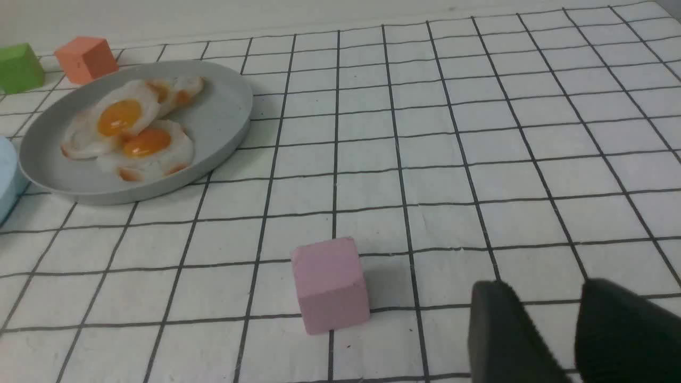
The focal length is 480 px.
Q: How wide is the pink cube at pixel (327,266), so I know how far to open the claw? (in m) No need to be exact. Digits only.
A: 0.03
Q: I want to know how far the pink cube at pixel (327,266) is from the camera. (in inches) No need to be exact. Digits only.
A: 10
